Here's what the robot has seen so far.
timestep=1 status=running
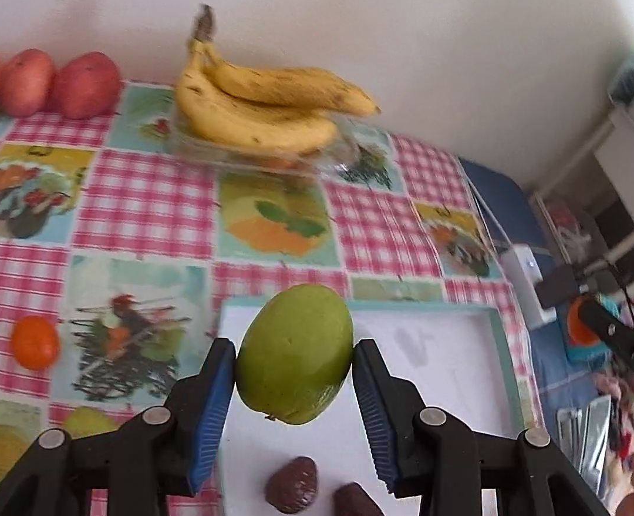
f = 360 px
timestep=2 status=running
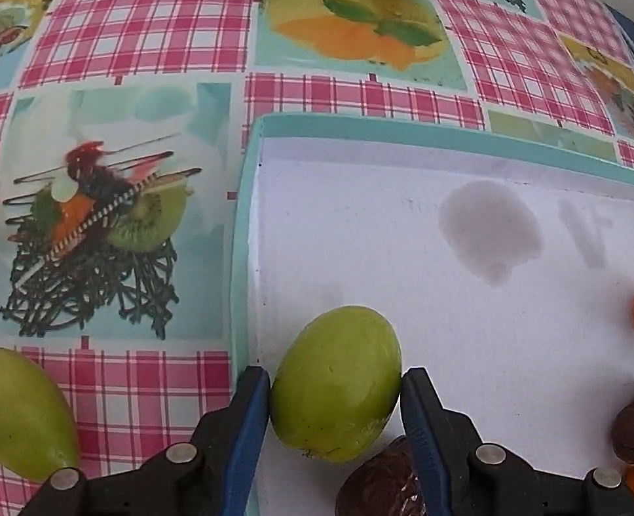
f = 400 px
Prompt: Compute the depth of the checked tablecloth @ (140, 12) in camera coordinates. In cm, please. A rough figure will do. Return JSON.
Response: {"result_cm": 18}

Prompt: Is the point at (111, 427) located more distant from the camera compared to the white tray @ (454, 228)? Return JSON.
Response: {"result": false}

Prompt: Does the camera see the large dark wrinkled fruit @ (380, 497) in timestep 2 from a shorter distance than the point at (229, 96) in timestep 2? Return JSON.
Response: {"result": true}

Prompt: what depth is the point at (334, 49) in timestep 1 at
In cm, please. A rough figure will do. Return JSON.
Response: {"result_cm": 40}

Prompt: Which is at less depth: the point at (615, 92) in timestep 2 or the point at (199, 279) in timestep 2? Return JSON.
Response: {"result": "point at (199, 279) in timestep 2"}

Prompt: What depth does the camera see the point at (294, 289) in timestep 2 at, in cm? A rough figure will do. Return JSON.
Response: {"result_cm": 15}

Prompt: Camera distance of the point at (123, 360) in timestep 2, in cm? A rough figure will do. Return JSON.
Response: {"result_cm": 13}

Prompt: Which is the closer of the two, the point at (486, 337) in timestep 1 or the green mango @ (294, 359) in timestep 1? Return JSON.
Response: {"result": "green mango @ (294, 359) in timestep 1"}

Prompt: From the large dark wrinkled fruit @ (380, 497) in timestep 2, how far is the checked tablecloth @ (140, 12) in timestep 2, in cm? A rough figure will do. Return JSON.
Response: {"result_cm": 25}

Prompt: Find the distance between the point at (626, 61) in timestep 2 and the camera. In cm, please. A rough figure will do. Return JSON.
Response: {"result_cm": 28}

